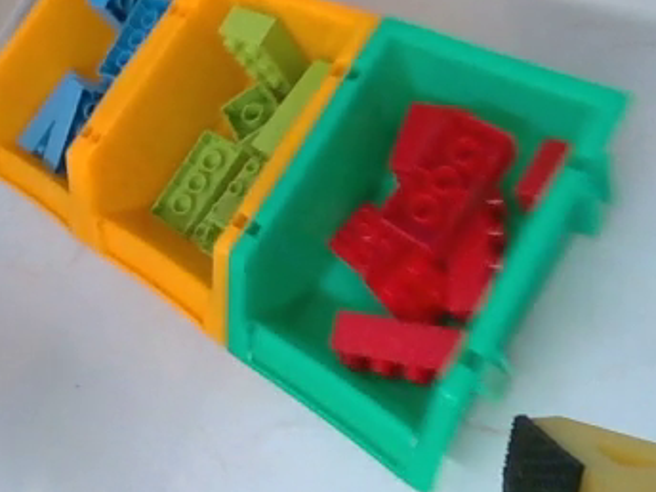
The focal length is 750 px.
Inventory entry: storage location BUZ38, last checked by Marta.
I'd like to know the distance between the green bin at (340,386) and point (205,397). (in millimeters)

105 mm

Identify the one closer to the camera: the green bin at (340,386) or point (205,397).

The green bin at (340,386)

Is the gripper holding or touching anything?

No, the part of the gripper in view doesn't appear to be holding or touching anything.

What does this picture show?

It shows toy bricks sorted by color into orange and green open bins on a pale surface, with a yellow and black object at the lower right corner.

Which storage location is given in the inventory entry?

The storage location is BUZ38.

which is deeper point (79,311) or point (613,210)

Point (79,311)

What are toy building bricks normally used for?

Building models and playing

